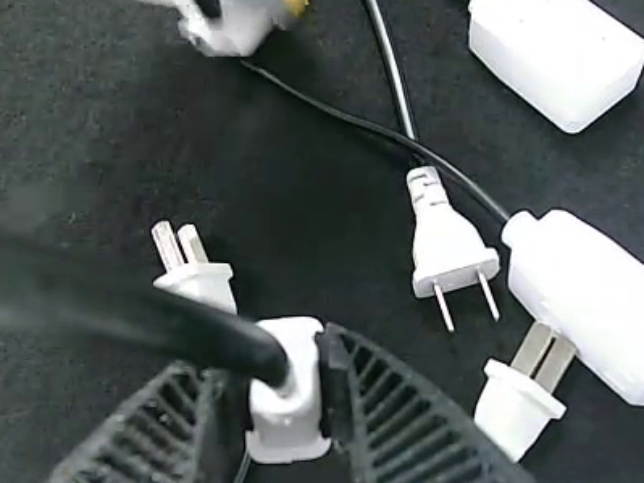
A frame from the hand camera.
Can you estimate how far the surface at (360, 401) is from the surface at (499, 184) in m? No need to be exact. Format: JSON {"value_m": 0.13}
hey which is further back, the surface at (178, 398) or the surface at (100, 176)
Format: JSON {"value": "surface at (100, 176)"}
Estimate depth: the surface at (360, 401). (in m) No need to be exact. Format: JSON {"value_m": 0.11}
The surface at (163, 231) is less than 0.08 m from camera, true? Format: JSON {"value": false}
Need depth of the surface at (481, 225) from the camera. (in m) No need to be exact. Format: JSON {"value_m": 0.22}
How far is the surface at (601, 474) from me, looking through this camera in m? No need to be exact. Format: JSON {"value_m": 0.18}
Depth reading at the surface at (499, 184) in m? No need to be exact. Format: JSON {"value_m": 0.22}
